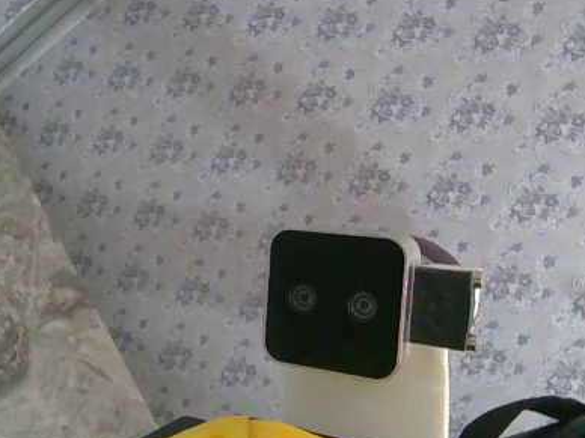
### What's the depth to the spot at pixel 341,202? Roughly is fine. Reply in plain English.
Roughly 70 centimeters.

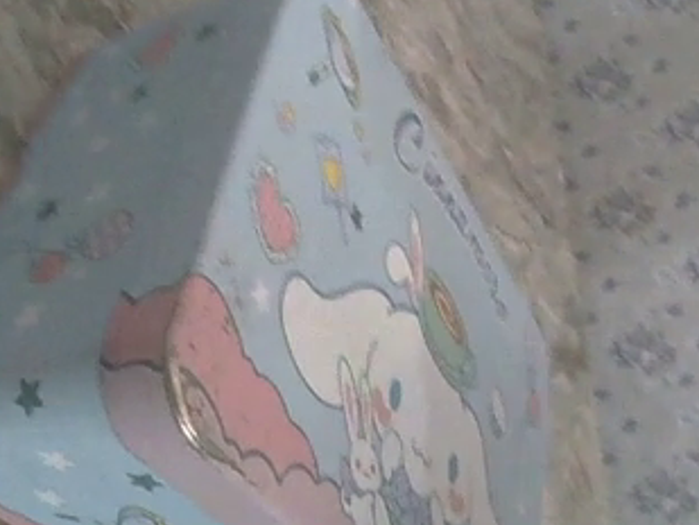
### What's the depth to the spot at pixel 107,256? Roughly is fine. Reply in plain English.
Roughly 16 centimeters.

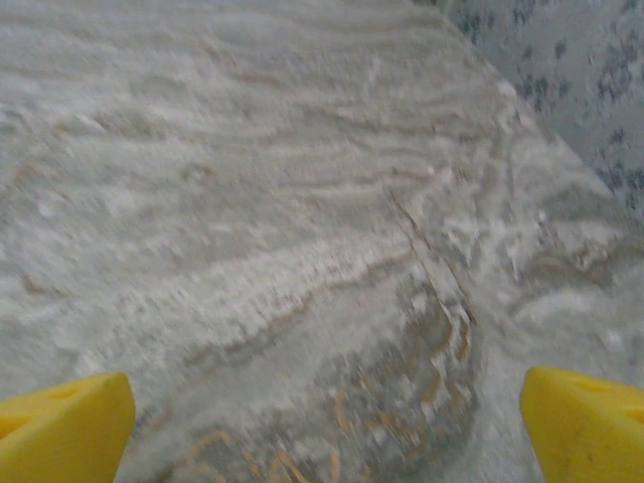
### What's the depth to the spot at pixel 561,314? Roughly is fine. Reply in plain English.
Roughly 17 centimeters.

